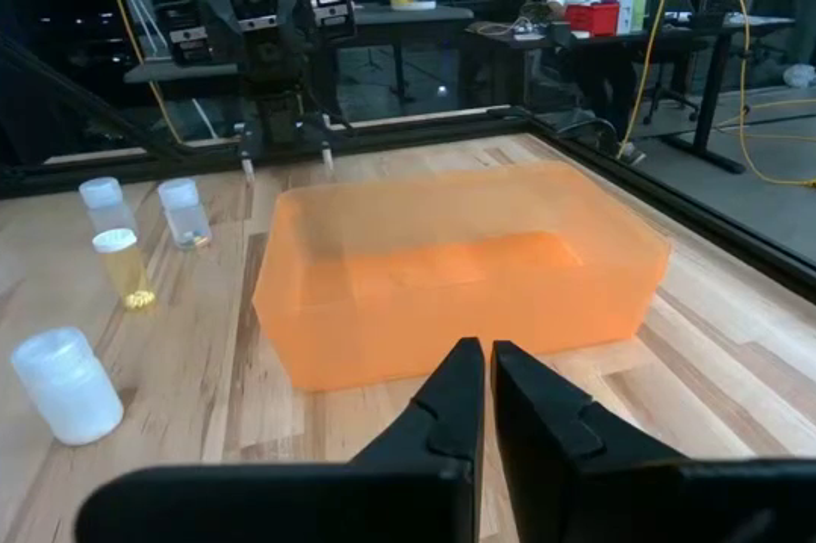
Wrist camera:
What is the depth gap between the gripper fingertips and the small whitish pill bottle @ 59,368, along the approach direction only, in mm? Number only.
123
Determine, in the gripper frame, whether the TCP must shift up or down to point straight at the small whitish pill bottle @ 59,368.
down
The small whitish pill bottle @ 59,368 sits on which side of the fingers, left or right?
left
